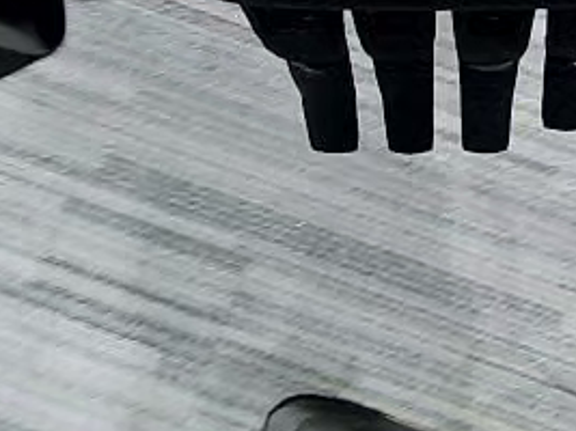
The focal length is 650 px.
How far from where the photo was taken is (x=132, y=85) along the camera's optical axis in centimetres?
67.6

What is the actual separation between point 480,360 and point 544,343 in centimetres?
6.1

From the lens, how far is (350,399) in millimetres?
586

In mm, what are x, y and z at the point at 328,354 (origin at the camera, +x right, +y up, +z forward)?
(38, -125, 596)

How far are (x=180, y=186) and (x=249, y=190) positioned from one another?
0.065 meters

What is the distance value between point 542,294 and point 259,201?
0.276m

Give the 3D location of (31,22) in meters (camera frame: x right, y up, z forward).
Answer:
(-0.026, 0.021, 0.078)

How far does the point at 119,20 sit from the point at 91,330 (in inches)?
11.71

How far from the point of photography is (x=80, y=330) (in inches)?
25.74

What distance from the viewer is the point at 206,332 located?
625 millimetres

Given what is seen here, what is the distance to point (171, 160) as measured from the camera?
0.656 m

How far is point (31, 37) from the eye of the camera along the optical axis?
8.0 centimetres

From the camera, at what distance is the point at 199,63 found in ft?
2.178

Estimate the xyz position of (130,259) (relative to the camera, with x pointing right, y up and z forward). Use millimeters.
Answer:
(-139, -40, 652)

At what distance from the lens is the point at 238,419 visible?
60.8 cm

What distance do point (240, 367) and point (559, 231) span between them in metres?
0.316

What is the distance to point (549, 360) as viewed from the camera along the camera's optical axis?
54.9cm

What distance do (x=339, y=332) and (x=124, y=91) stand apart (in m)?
0.311
